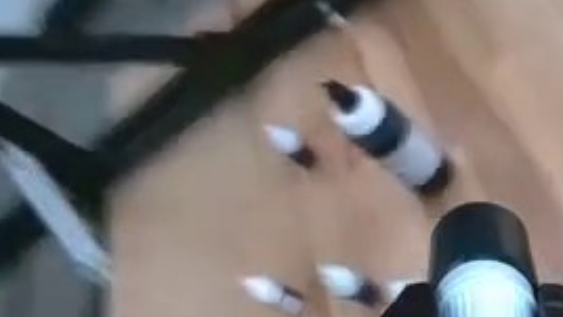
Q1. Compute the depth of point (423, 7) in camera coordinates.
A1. Point (423, 7) lies at roughly 562 millimeters from the camera.

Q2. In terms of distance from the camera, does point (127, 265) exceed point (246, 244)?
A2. Yes.

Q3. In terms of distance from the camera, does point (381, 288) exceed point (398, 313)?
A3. Yes.

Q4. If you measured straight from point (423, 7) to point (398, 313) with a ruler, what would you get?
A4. The actual distance between point (423, 7) and point (398, 313) is close to 505 millimeters.

